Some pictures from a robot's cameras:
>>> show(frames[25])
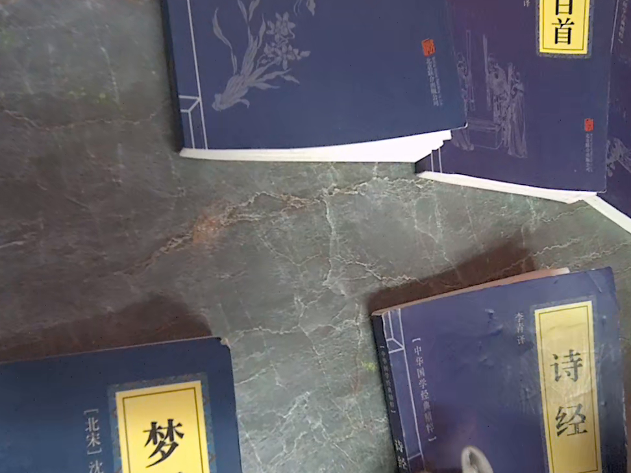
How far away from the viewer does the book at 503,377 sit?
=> around 24.3 cm
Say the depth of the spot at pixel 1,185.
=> around 15.6 cm
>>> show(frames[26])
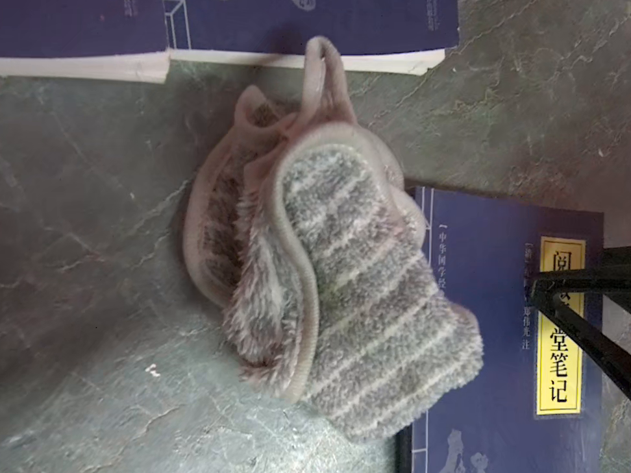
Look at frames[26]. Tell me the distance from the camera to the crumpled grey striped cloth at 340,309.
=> around 14.5 cm
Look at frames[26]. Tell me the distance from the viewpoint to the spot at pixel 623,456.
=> around 28.1 cm
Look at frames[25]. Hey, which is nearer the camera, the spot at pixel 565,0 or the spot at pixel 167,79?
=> the spot at pixel 167,79
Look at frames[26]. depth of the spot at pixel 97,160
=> around 16.2 cm
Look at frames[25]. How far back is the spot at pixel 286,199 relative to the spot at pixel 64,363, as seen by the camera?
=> around 6.7 cm
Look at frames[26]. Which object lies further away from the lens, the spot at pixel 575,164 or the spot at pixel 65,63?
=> the spot at pixel 575,164
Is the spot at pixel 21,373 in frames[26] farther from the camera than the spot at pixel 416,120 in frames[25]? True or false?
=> false
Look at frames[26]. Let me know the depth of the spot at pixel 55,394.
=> around 14.6 cm
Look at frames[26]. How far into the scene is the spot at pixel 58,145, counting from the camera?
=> around 15.7 cm
